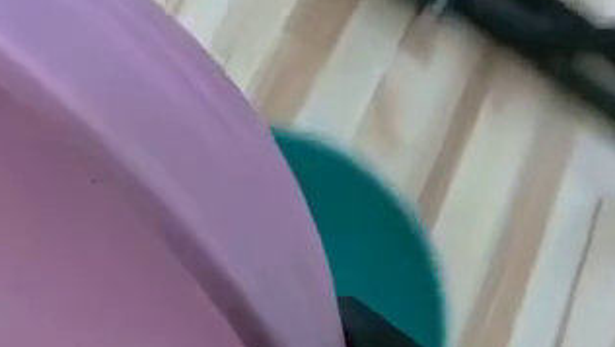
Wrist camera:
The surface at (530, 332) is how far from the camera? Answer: 48.6 centimetres.
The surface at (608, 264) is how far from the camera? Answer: 53.5 centimetres.
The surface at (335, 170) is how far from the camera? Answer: 27.4 centimetres.
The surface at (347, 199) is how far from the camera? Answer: 27.7 centimetres.
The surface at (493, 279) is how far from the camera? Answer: 48.9 centimetres.
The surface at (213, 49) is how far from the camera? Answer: 46.6 centimetres.
